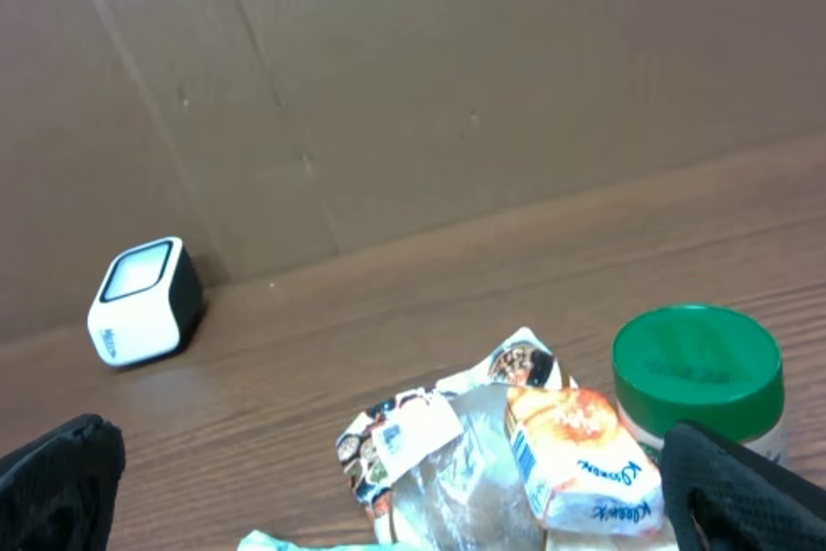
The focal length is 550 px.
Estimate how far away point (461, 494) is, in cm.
27.5
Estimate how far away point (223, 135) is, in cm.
61.5
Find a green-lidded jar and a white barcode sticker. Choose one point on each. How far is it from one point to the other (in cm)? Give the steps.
Green-lidded jar: pixel (697, 356), depth ≈ 22.9 cm
White barcode sticker: pixel (423, 425), depth ≈ 31.0 cm
Offset in the image plane ≈ 12.5 cm
Depth offset = 31.0 - 22.9 = 8.1 cm
Distance = √(offset in the image plane² + depth offset²) = √(12.5² + 8.1²) = 14.9 cm
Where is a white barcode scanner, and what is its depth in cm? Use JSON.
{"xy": [145, 312], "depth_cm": 54.3}
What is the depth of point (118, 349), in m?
0.553
